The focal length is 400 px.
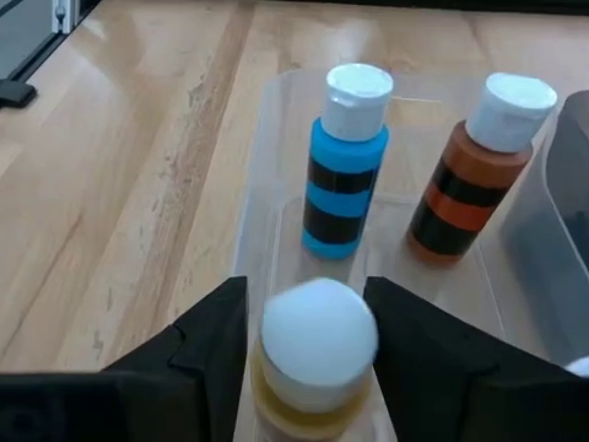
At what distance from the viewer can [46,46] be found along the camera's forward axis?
1.273 ft

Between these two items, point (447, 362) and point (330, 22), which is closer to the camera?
point (447, 362)

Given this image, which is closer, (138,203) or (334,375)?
(334,375)

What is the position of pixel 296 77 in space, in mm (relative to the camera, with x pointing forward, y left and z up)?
(371, -1, 132)

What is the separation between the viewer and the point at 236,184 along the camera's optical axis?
0.900ft

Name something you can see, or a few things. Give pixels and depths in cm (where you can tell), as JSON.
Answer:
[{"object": "yellow bottle", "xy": [315, 350], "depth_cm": 8.8}, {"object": "clear bin", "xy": [254, 184]}, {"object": "blue paint bottle", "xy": [344, 160], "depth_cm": 17.7}]

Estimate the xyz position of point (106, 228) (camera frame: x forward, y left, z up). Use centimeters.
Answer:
(24.2, 11.8, -0.5)

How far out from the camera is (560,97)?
373mm

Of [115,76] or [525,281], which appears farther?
[115,76]

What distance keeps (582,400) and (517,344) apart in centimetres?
19.0

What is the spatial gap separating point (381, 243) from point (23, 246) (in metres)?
0.218

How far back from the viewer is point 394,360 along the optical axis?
0.285ft

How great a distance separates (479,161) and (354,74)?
6.7cm

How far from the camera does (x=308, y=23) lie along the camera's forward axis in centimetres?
44.5

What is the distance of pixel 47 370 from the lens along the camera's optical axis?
183 millimetres

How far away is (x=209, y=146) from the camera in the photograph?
0.299m

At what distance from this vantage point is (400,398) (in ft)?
0.278

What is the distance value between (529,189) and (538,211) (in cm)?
1.5
